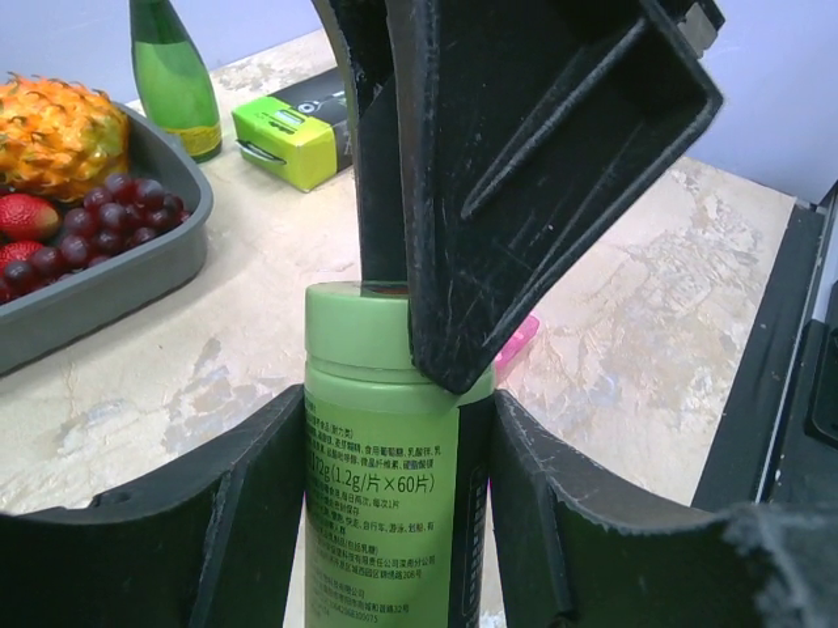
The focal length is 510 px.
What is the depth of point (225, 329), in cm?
38.7
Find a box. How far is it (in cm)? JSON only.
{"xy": [292, 131], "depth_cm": 48.5}
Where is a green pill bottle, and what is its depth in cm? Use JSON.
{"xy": [397, 445], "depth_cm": 11.1}
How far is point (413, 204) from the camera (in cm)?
9.6
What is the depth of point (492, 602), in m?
0.277
